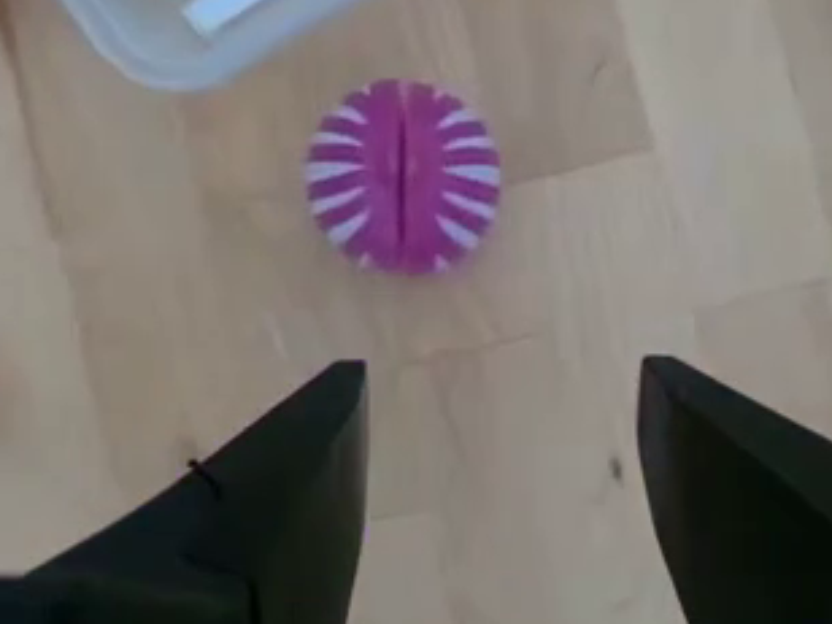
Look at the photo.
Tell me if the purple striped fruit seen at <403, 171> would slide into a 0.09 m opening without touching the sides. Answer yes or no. Yes.
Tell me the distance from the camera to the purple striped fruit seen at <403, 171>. 0.230 m.
